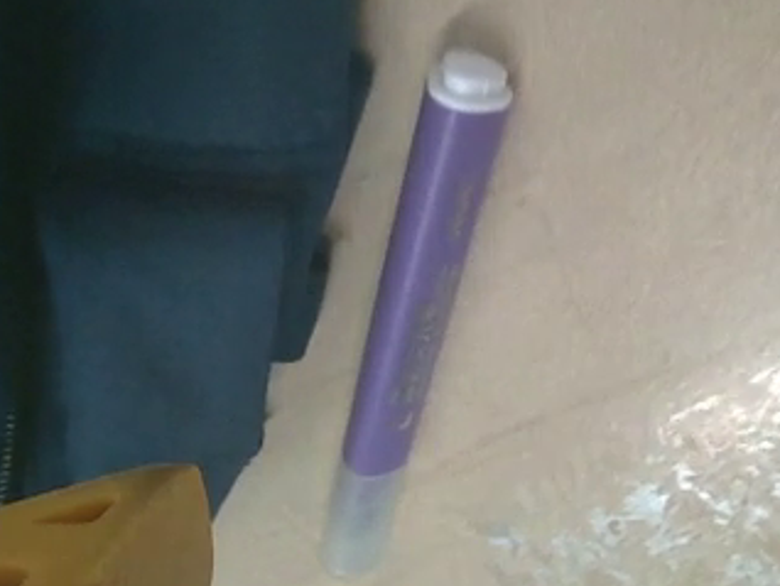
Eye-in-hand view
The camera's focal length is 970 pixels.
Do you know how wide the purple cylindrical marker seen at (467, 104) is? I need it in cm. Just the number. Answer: 1.4
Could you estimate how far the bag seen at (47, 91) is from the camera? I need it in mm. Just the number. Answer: 156
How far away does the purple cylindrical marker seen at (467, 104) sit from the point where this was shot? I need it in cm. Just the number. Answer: 16.6
